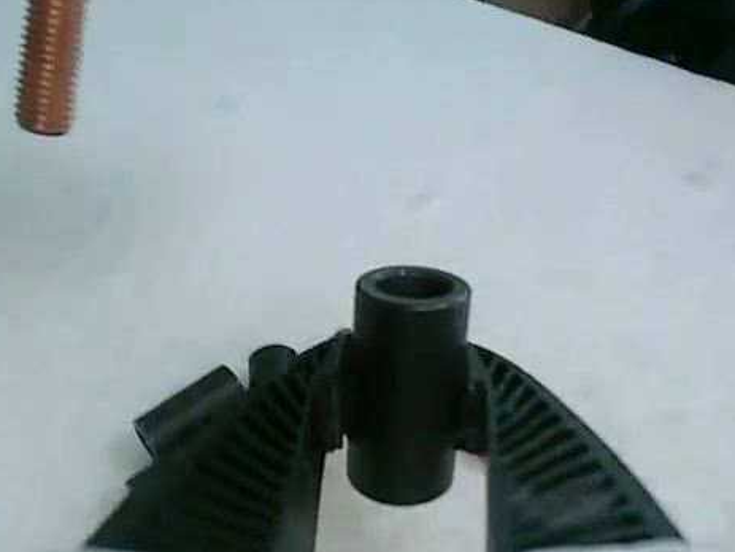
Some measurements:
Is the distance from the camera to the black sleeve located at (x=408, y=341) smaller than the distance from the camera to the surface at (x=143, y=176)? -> yes
